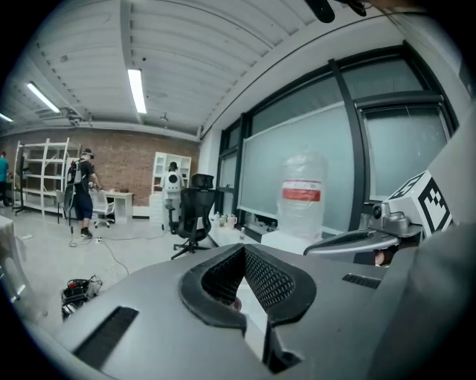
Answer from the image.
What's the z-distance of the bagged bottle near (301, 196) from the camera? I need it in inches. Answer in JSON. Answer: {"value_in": 19.6}
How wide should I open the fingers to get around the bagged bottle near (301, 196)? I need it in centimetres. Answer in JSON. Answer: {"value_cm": 23.1}
